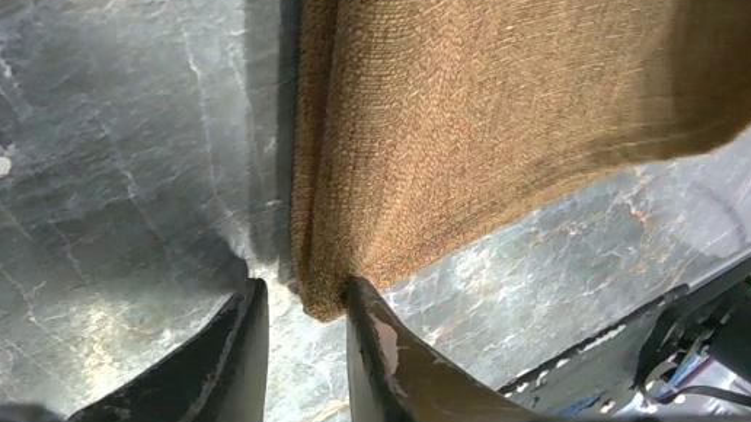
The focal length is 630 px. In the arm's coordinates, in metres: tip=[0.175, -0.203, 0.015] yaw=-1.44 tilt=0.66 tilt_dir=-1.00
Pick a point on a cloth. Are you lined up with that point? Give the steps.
Cloth: pixel (571, 13)
Where the gripper would land if it went straight down: (292, 279)
Gap right in the image ≈ 0.086 m
Gap up in the image ≈ 0.050 m
Image right, in the arm's axes = (cos(yaw), sin(yaw)) = (cos(-1.44), sin(-1.44)) = (0.130, -0.991)
Image up, in the arm's axes = (-sin(yaw), cos(yaw)) = (0.991, 0.130)
Move = gap right * image right + gap up * image up = 0.086 * (0.130, -0.991) + 0.050 * (0.991, 0.130) = (0.061, -0.079) m
Target = tip + move = (0.175, -0.203) + (0.061, -0.079) = (0.236, -0.282) m
Length of the move = sqrt(0.061^2 + (-0.079)^2) = 0.100 m
Lined up (within 0.02 m)? 0.100 >= 0.02, so no
